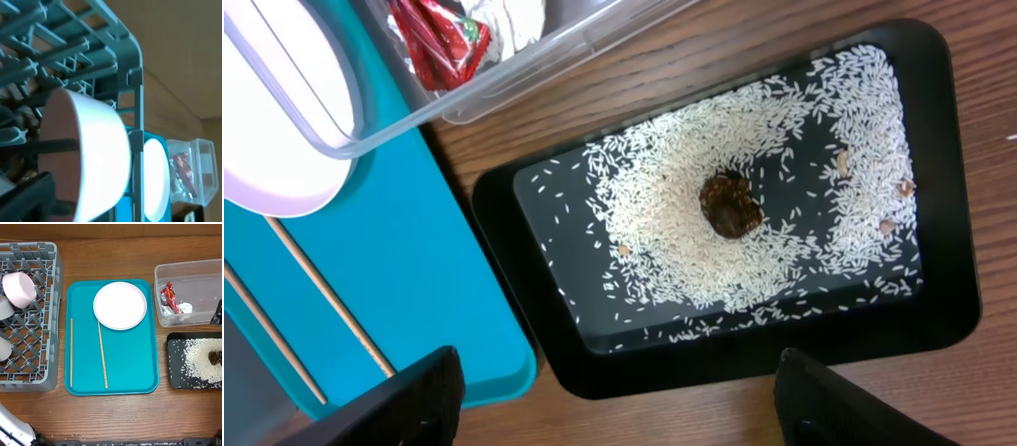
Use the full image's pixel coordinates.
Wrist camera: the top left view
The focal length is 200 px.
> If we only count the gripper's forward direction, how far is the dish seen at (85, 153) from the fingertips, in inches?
1.4
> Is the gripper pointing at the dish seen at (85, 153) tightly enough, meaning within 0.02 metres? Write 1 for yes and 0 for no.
0
